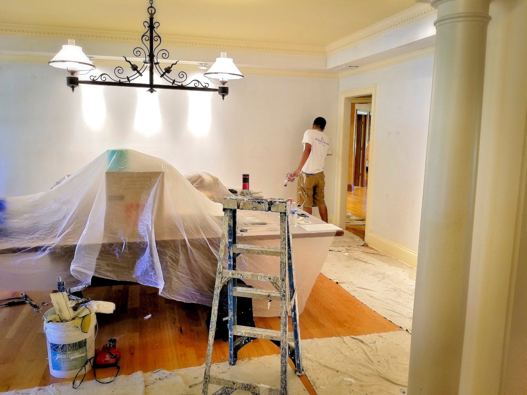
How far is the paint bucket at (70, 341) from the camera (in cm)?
208.6
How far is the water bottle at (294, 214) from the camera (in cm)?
289.3
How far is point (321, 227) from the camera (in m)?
2.799
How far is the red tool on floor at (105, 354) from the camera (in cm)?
222.1
